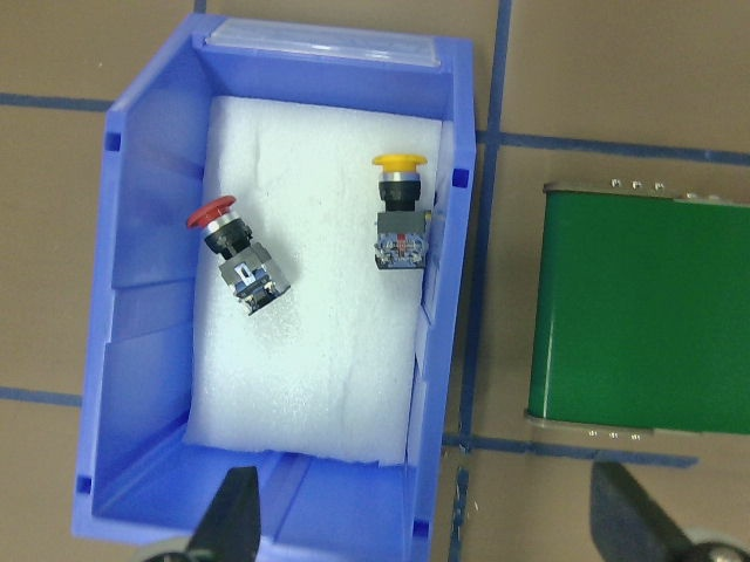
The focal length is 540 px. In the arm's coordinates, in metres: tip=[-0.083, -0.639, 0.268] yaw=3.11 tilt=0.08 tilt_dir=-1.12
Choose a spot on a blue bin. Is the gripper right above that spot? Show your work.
Blue bin: at (147, 485)
Where the gripper would land: (407, 349)
Offset right in the picture ≈ -0.172 m
Offset up in the picture ≈ -0.080 m
Picture right, in the arm's axes = (cos(yaw), sin(yaw)) = (cos(3.11), sin(3.11)) = (-1.000, 0.032)
Picture up, in the arm's axes = (-sin(yaw), cos(yaw)) = (-0.032, -1.000)
Move = offset right × picture right + offset up × picture up = -0.172 × (-1.000, 0.032) + (-0.080) × (-0.032, -1.000) = (0.175, 0.074) m
New position = tip + move = (-0.083, -0.639) + (0.175, 0.074) = (0.092, -0.565) m
Distance to move = √(0.175² + 0.074²) = 0.190 m
Lined up (within 0.02 m)? 0.190 ≥ 0.02, so no
